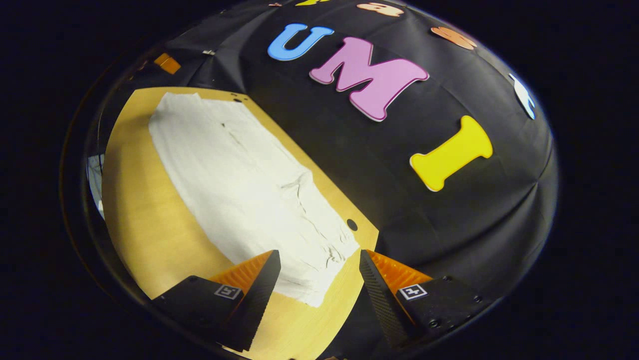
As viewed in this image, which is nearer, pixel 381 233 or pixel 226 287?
pixel 226 287

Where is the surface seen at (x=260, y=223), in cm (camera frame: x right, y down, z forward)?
(-12.7, 9.5, 31.7)

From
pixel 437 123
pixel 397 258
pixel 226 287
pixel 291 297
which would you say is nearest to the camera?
pixel 226 287

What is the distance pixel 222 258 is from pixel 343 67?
2.250ft

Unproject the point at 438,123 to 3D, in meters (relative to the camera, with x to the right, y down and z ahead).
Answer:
(0.353, -0.204, 0.348)

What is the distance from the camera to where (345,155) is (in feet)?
1.901

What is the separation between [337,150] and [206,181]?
17.94 inches

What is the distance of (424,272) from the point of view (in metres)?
0.408

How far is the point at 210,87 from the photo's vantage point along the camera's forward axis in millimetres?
537

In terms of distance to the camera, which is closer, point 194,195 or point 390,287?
point 390,287

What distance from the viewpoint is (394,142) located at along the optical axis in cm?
45.8

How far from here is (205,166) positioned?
0.312m

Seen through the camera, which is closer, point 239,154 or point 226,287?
point 226,287

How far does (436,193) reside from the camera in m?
0.439

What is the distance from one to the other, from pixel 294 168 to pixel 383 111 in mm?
360

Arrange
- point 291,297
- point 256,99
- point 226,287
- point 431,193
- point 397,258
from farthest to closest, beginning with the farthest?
point 256,99, point 397,258, point 431,193, point 291,297, point 226,287

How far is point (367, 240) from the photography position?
0.526 m

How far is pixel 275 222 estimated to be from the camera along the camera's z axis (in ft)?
1.126

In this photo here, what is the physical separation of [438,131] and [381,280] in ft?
1.592

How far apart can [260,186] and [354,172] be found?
351mm

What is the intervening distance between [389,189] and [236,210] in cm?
48.8

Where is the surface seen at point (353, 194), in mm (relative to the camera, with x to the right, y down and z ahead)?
(135, 48, 634)

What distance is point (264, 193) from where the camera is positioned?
384 millimetres
